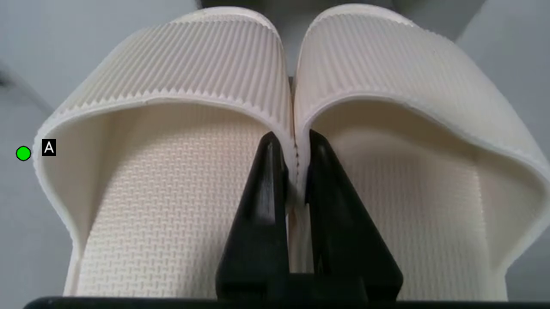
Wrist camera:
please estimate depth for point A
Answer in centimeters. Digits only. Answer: 35.4
